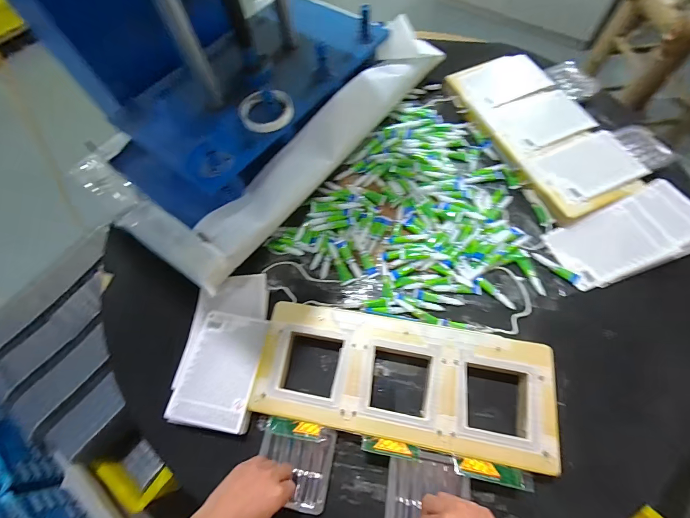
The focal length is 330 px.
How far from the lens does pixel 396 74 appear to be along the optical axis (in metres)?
0.67

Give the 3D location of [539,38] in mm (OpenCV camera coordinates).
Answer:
(1249, -1419, 2095)

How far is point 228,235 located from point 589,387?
603 millimetres

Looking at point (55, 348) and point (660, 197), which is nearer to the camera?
point (660, 197)

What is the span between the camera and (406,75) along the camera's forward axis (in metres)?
0.69

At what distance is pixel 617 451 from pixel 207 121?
30.80 inches

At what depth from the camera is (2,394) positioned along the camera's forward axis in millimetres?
653

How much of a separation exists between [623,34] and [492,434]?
182.6 cm

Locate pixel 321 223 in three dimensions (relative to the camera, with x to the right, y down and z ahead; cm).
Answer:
(-4.4, -6.7, 61.7)

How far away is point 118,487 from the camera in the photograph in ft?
2.06

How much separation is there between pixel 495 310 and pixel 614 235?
259 mm

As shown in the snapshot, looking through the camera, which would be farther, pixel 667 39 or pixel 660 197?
pixel 667 39

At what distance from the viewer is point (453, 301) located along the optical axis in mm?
556

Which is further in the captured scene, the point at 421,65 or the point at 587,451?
the point at 421,65

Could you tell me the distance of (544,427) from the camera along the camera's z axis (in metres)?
0.44

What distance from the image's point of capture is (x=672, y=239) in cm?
53.7

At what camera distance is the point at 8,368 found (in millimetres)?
674

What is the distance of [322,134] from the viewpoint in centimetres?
60.5

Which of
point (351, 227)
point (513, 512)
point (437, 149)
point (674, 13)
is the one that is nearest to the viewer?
point (513, 512)

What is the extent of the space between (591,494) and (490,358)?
0.643ft

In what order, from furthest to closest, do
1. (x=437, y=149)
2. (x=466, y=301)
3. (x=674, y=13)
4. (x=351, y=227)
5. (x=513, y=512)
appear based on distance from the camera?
(x=674, y=13), (x=437, y=149), (x=351, y=227), (x=466, y=301), (x=513, y=512)

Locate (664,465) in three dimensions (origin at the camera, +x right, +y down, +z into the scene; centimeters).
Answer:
(42.4, 27.4, 43.2)

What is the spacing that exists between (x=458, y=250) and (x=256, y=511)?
0.47 meters
